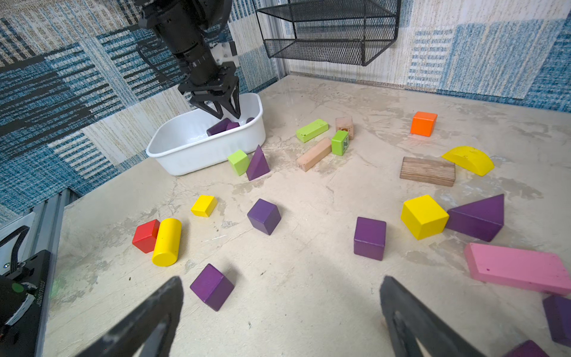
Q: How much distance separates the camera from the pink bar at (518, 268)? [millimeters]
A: Its depth is about 174 mm.
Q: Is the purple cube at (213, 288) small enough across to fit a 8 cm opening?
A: Yes
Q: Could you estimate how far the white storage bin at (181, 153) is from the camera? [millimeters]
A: I'd say 379 mm.
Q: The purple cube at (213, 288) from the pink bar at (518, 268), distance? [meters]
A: Approximately 0.284 m.
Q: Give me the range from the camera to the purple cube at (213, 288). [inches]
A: Looks like 8.3 in.
